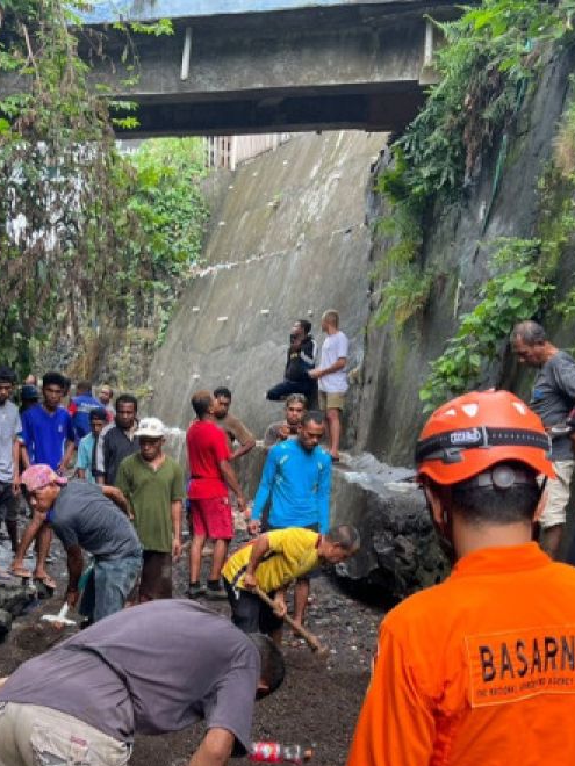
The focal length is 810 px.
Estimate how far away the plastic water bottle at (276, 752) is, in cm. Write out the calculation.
Endpoints: (248, 751), (312, 756)
True span ≈ 22.9 cm
Apparent span = √((312 - 248)² + (756 - 751)²) = 64 px
Depth = focal length · true span / apparent span = 810 · 22.9 / 64 = 289.8 cm
